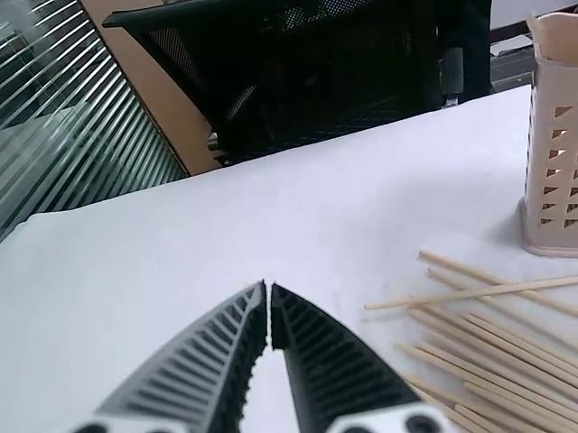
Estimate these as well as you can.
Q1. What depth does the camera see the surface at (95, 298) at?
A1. approx. 17.1 in

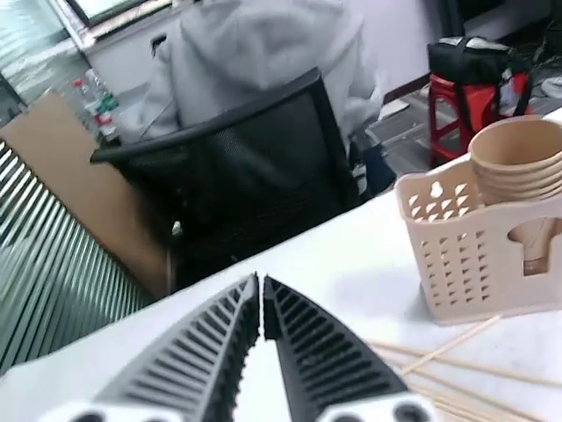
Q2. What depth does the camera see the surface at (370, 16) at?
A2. approx. 81.6 in

